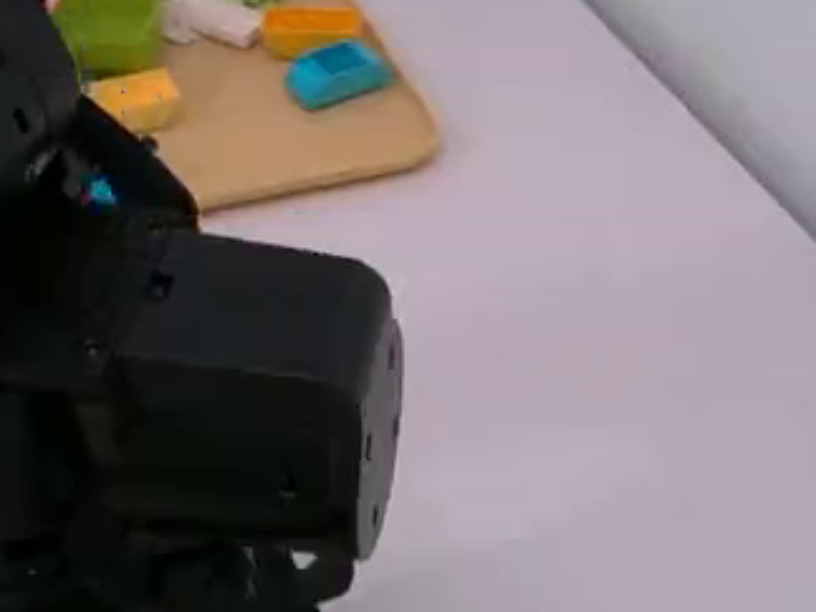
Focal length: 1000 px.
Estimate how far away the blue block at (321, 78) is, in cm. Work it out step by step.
True size ≈ 6.2 cm
Edge pixels: (289, 89), (380, 59)
Apparent size = √((380 − 289)² + (89 − 59)²) = 96 px
Distance from the camera = focal length × true size ÷ apparent size = 1000 × 6.2 ÷ 96 = 64.6 cm
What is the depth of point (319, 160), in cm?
60.3
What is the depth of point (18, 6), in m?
0.20
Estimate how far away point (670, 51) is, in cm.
71.7
